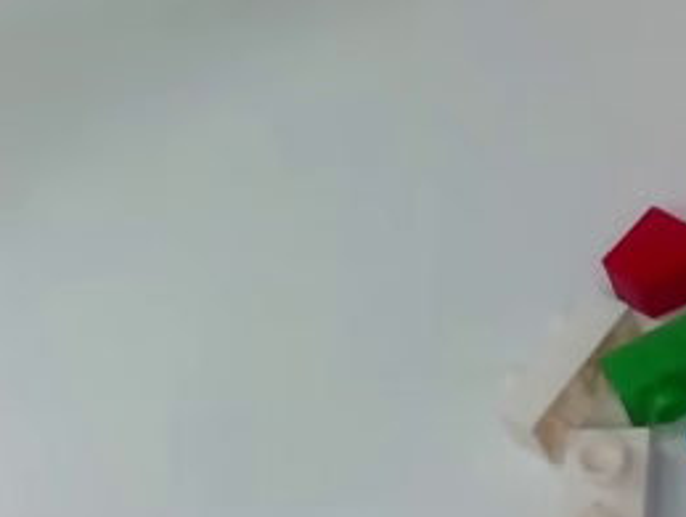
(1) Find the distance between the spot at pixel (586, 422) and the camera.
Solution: 32.7 centimeters
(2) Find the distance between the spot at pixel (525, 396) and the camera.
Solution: 32.1 centimeters
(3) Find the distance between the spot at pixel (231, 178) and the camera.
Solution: 40.1 centimeters
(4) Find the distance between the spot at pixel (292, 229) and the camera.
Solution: 38.4 centimeters
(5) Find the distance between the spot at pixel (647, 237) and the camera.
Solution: 33.1 centimeters
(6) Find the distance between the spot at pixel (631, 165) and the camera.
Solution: 35.9 centimeters
